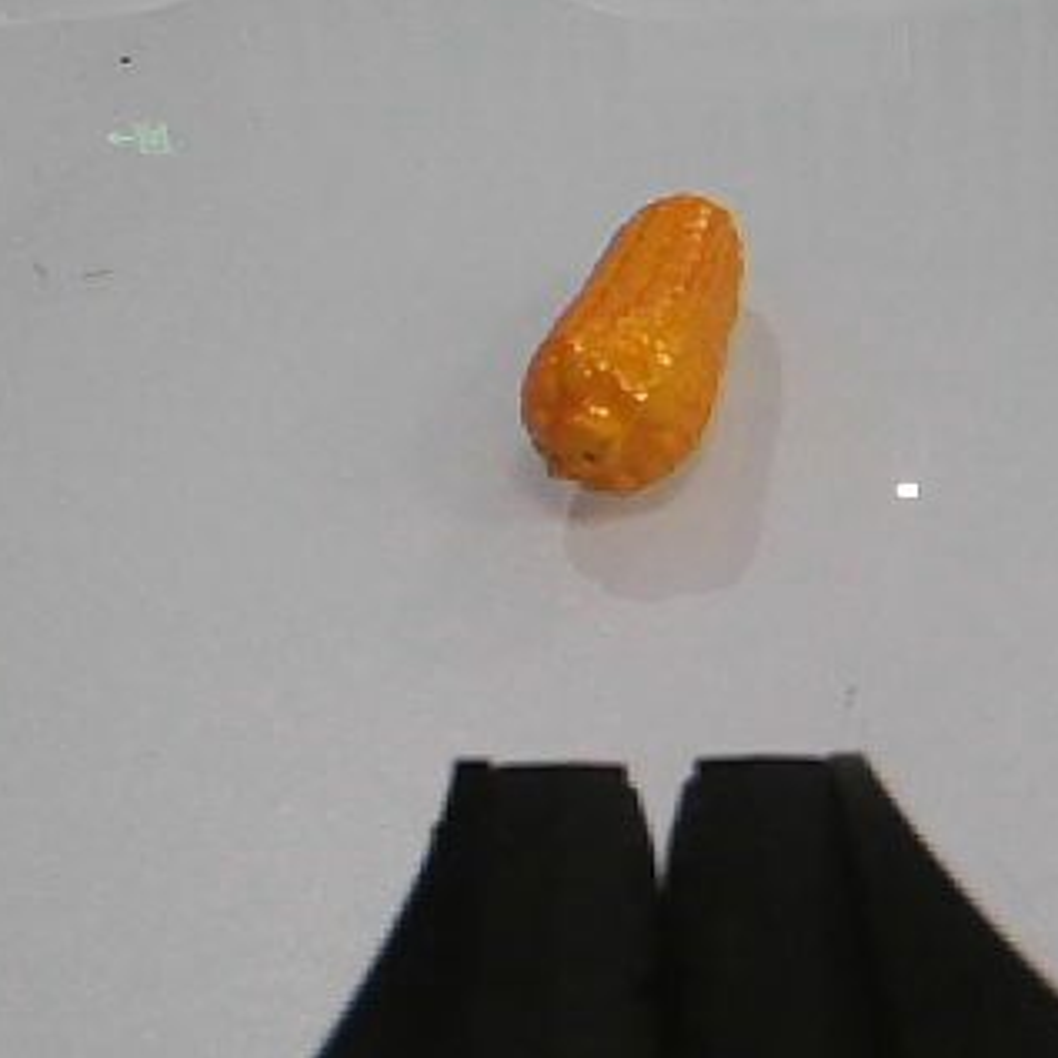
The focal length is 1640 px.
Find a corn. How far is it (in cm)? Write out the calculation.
Pixel: (622, 385)
Opposite edges: (576, 299), (715, 391)
Span in the image = √((715 - 576)² + (391 - 299)²) = 167 px
Actual span ≈ 4.4 cm
Depth = focal length · actual span / span in the image = 1640 · 4.4 / 167 = 43.2 cm
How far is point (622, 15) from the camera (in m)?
0.741
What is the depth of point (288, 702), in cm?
36.9
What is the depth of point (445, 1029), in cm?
8.6
